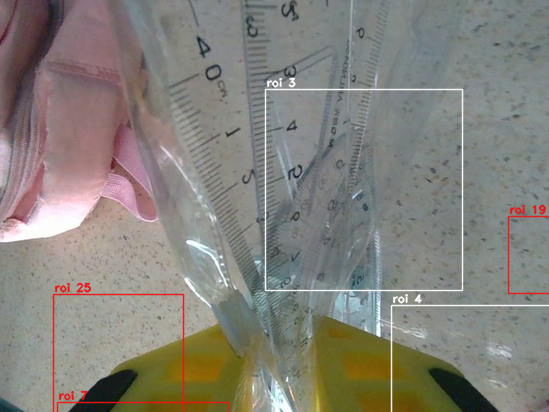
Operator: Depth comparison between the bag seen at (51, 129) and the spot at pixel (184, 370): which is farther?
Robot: the bag seen at (51, 129)
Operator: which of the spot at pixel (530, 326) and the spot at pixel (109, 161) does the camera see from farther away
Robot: the spot at pixel (109, 161)
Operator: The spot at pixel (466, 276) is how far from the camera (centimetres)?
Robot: 17.9 cm
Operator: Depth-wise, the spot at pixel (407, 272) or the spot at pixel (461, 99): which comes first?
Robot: the spot at pixel (461, 99)
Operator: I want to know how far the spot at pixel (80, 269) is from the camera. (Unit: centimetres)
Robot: 31.9 cm
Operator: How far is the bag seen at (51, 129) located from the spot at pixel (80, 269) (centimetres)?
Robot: 16.7 cm
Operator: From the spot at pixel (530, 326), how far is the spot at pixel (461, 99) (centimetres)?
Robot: 12.1 cm
